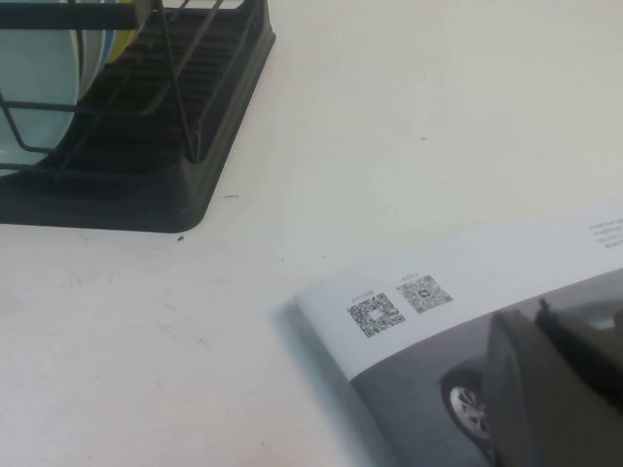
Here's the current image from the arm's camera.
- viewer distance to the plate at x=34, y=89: 34 centimetres
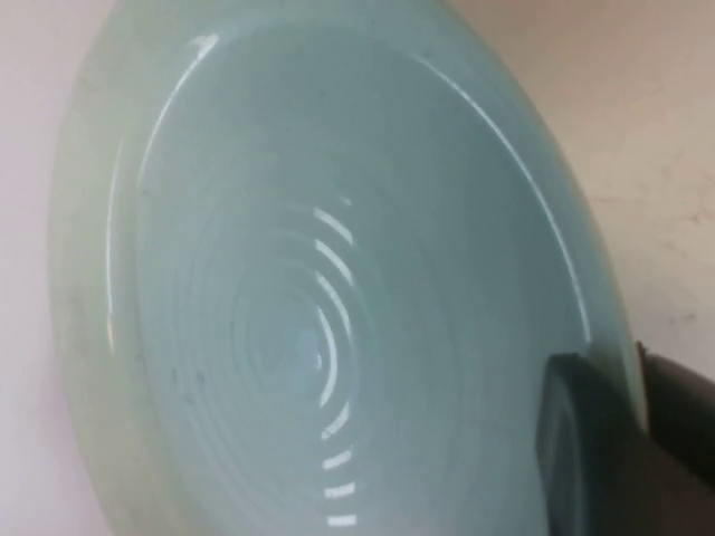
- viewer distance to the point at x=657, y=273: 17 centimetres
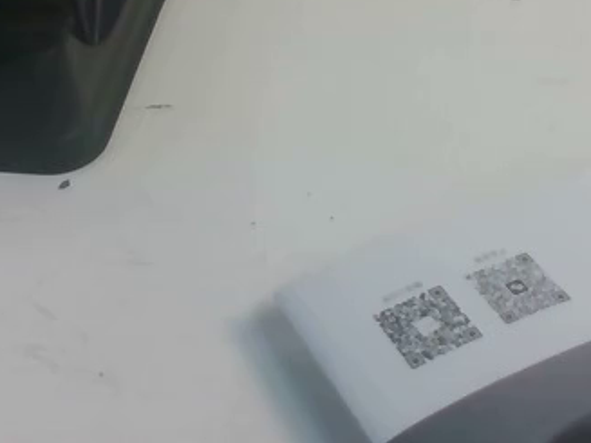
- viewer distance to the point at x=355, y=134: 36 centimetres
